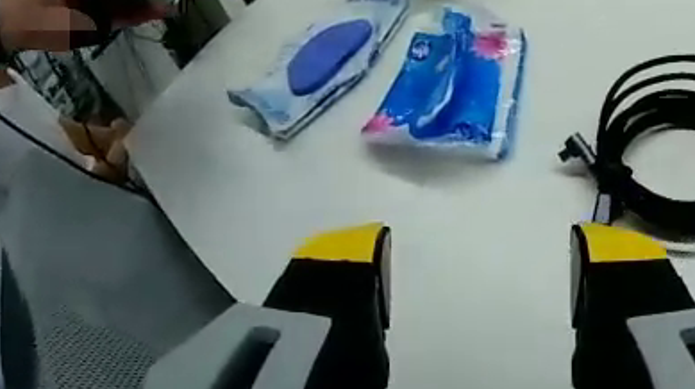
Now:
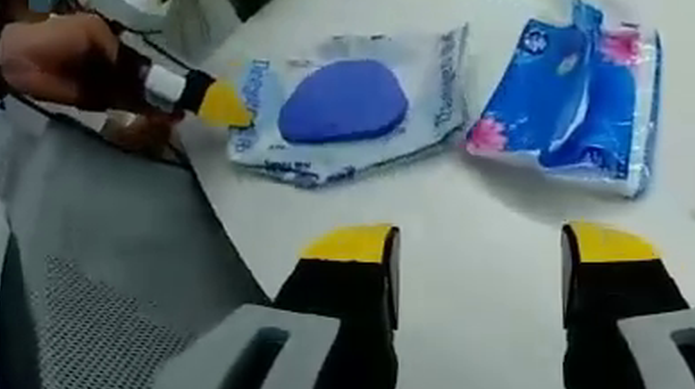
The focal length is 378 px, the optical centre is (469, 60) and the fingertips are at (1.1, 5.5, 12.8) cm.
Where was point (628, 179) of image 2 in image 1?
[490, 144]
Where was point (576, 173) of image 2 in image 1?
[444, 143]
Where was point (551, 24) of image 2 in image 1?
[432, 33]
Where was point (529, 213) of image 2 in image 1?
[415, 181]
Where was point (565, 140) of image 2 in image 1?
[433, 117]
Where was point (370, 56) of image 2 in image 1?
[290, 78]
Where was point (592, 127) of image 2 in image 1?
[461, 108]
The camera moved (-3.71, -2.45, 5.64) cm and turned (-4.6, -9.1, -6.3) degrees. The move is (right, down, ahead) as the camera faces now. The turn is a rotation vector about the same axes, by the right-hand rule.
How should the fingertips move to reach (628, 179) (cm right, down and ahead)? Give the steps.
In image 1: (490, 144)
Lens distortion: too large to triangulate
Depth ≈ 17.7 cm
Right of the camera ≈ 8.2 cm
Down from the camera ≈ 6.2 cm
From the fingertips = (right, down, depth) - fingertips = (8.2, 6.2, 17.7) - (1.1, 5.5, 12.8) = (7.1, 0.7, 4.9) cm
If I closed now, would that point be between the fingertips? no
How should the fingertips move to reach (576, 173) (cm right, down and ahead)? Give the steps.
In image 1: (444, 143)
Lens distortion: too large to triangulate
Depth ≈ 17.6 cm
Right of the camera ≈ 5.3 cm
Down from the camera ≈ 5.7 cm
From the fingertips = (right, down, depth) - fingertips = (5.3, 5.7, 17.6) - (1.1, 5.5, 12.8) = (4.2, 0.2, 4.8) cm
If I closed now, would that point be between the fingertips? no
